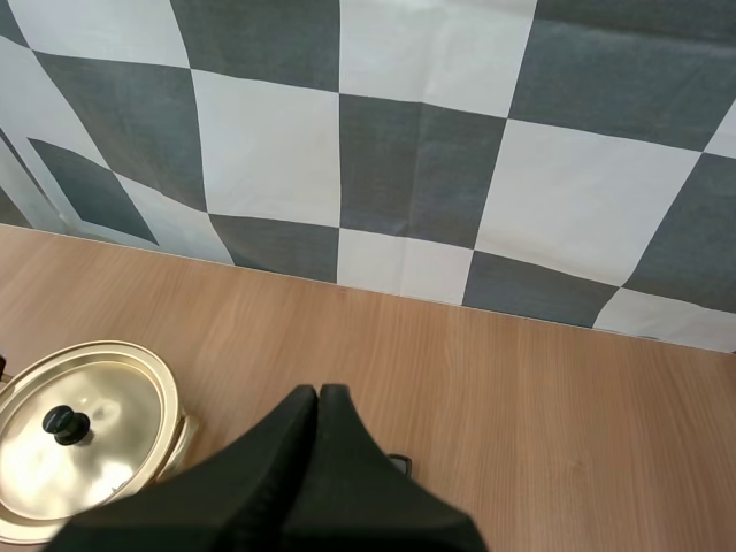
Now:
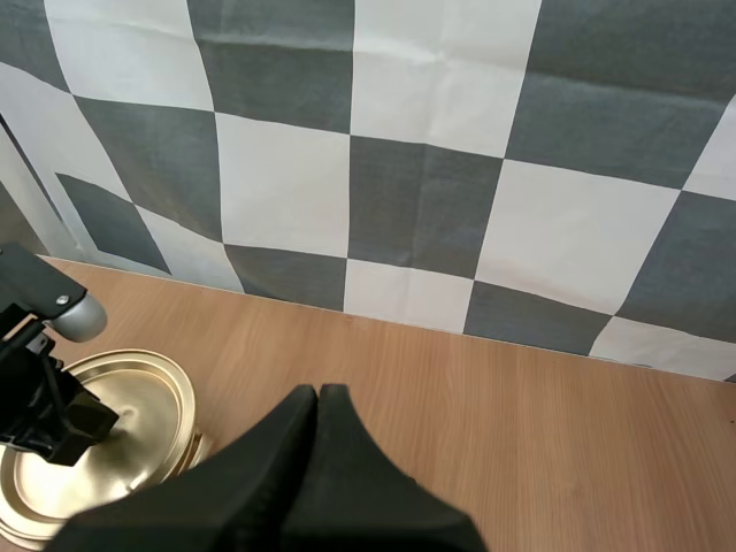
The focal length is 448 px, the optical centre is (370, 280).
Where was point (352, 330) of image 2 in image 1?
[346, 303]
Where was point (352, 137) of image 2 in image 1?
[341, 96]
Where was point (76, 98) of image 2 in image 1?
[36, 54]
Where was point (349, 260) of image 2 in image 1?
[341, 230]
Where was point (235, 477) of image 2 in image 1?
on the gripper
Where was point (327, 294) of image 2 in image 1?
[319, 266]
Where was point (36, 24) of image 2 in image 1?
out of view
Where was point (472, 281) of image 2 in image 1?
[471, 251]
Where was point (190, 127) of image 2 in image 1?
[164, 86]
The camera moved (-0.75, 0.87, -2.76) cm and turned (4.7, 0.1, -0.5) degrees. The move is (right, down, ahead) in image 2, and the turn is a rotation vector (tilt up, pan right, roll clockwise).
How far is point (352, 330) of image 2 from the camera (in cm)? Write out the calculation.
Same point in image 1: (346, 303)
Lens distortion: small
Without the rotation = (346, 303) rotated by (-4.7, -0.1, 0.5) degrees = (345, 340)
Parallax in y = 340 - 330 = 10 px
Pixels from centre = 340 - 280 = 60 px
Depth = (focal length × move down - pixels from centre × move ahead) / parallax = (448 × 0.87 - 60 × (-2.76)) / 10 = (389.76 - (-165.6)) / 10 = 555.36 / 10 = 55.5 cm
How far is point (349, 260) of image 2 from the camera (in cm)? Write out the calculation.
Same point in image 1: (341, 230)
Lens distortion: small
Without the rotation = (341, 230) rotated by (-4.7, -0.1, 0.5) degrees = (341, 267)
Parallax in x = 341 - 349 = -8 px, too small to triangulate
Depth ≈ 54.7 cm
